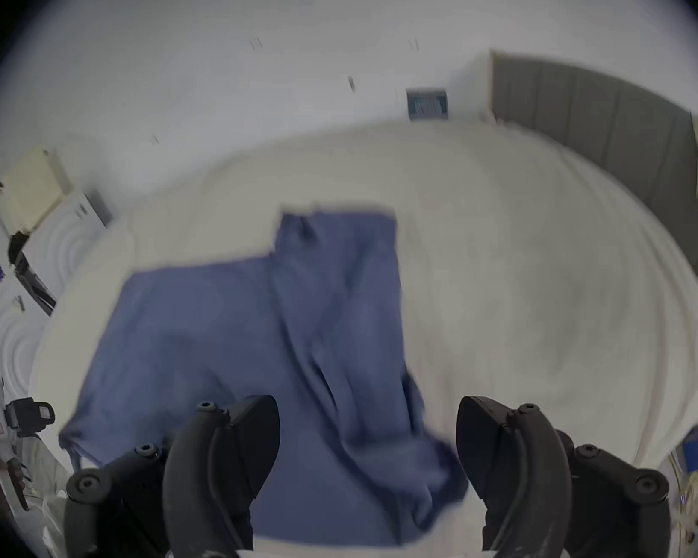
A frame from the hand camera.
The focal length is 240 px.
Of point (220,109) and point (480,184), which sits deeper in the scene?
point (220,109)
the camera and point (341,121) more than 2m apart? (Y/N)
N
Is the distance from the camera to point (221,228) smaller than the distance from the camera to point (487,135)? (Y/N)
Y
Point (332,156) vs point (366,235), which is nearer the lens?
point (366,235)
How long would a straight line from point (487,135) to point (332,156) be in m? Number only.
0.501
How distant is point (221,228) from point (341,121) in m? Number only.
0.754
